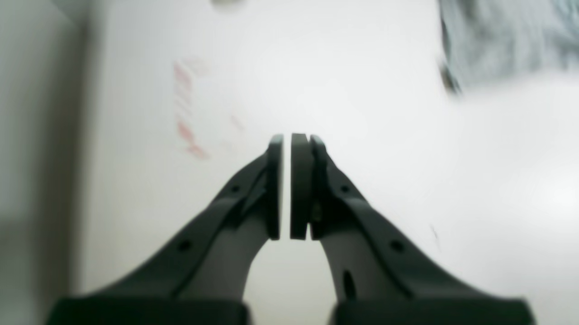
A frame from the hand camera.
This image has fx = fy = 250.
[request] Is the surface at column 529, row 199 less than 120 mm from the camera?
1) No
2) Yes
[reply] 1
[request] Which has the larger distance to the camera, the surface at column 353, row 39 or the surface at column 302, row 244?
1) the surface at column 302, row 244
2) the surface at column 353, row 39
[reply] 2
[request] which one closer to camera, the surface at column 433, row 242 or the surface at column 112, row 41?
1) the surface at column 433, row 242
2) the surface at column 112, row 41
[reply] 1
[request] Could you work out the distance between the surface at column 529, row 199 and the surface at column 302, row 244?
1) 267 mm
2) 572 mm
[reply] 1
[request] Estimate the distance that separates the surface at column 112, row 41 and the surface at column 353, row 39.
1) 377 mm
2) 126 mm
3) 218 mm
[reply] 1
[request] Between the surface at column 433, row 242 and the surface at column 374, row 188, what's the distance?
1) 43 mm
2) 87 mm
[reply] 2
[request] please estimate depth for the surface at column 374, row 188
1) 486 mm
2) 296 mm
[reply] 2
